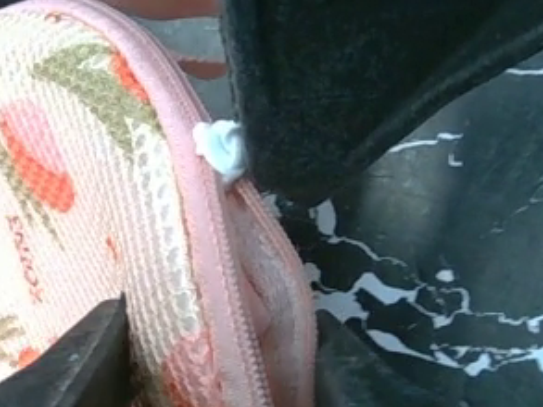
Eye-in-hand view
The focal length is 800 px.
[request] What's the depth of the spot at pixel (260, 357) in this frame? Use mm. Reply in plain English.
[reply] In camera coordinates, the spot at pixel (260, 357) has a depth of 115 mm.
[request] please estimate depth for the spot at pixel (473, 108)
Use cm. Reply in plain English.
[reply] The spot at pixel (473, 108) has a depth from the camera of 25.0 cm.
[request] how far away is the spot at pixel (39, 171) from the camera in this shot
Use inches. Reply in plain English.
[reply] The estimated depth of the spot at pixel (39, 171) from the camera is 6.1 in.
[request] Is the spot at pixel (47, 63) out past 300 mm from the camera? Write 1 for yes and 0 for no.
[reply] 0
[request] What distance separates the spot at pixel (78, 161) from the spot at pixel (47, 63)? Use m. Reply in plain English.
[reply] The 3D distance between the spot at pixel (78, 161) and the spot at pixel (47, 63) comes to 0.020 m.
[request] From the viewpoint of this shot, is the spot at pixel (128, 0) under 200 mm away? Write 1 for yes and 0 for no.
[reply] 0
